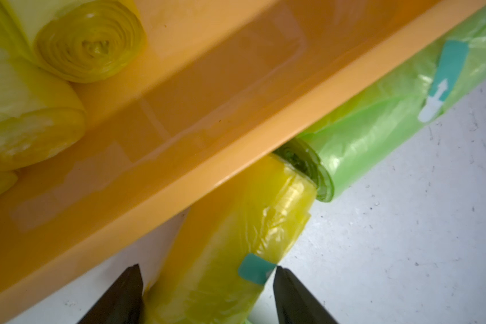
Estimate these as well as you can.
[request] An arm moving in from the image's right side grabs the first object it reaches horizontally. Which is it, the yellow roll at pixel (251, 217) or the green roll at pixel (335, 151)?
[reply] the green roll
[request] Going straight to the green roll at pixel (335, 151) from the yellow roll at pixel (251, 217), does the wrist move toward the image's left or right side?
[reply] right
